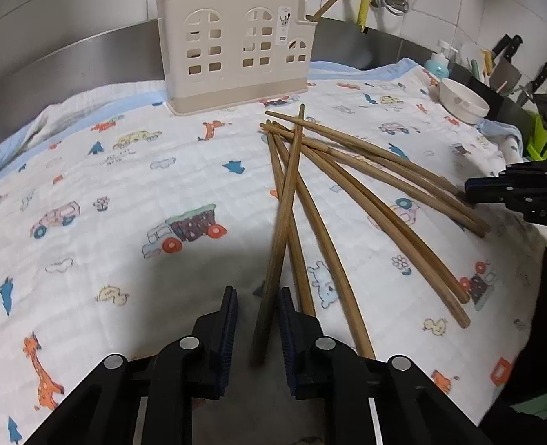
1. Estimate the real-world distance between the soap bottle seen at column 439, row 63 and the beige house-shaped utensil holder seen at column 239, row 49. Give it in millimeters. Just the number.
518
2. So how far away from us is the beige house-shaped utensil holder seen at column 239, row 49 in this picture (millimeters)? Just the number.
224
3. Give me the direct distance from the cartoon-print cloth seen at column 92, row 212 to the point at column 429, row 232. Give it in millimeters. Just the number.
257
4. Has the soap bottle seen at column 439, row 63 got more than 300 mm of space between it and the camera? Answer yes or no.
yes
